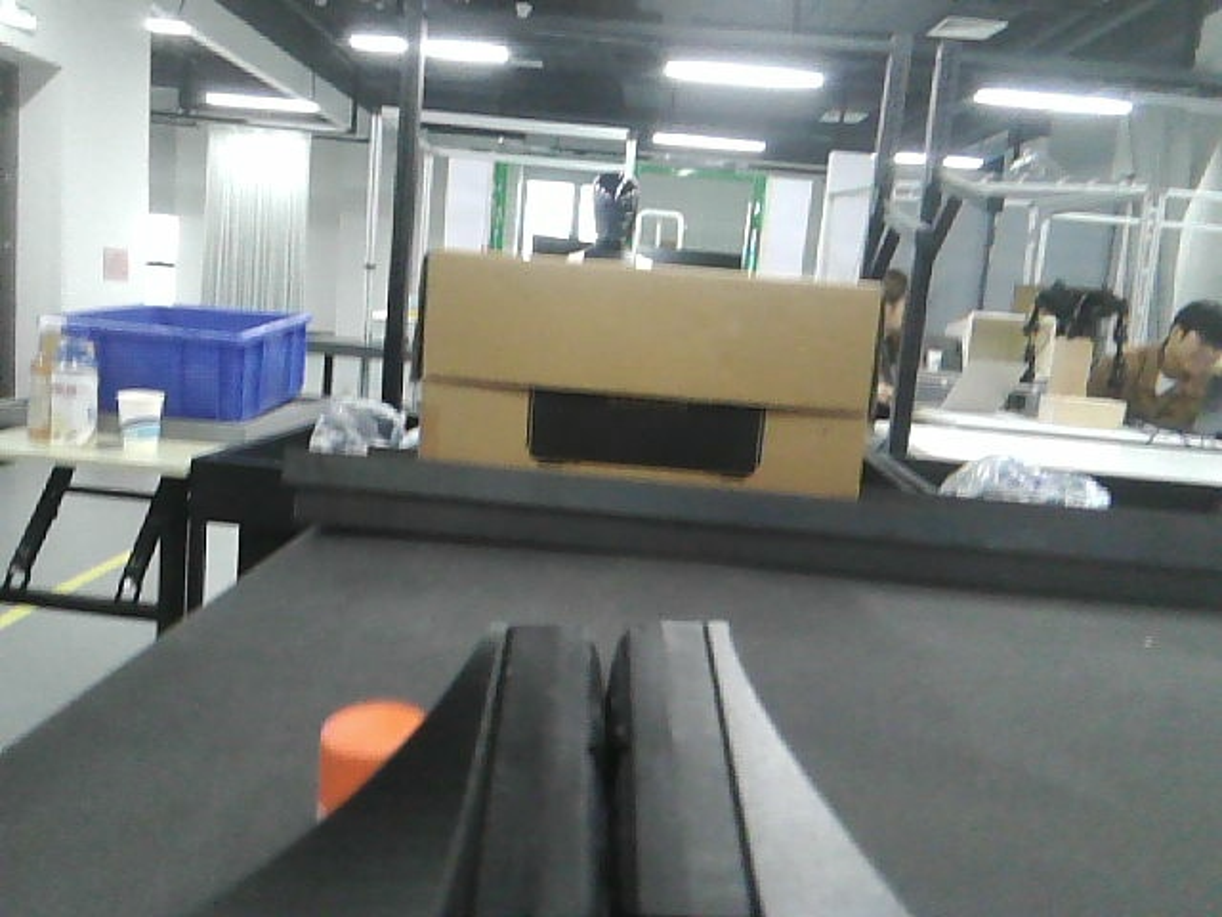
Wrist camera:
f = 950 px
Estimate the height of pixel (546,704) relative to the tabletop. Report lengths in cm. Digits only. 23.2
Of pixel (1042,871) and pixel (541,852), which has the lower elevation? pixel (1042,871)
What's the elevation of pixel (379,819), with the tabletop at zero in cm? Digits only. 22.9
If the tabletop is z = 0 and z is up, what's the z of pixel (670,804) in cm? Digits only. 23.0
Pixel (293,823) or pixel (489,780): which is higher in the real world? pixel (489,780)
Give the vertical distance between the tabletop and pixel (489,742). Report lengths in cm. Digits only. 23.0
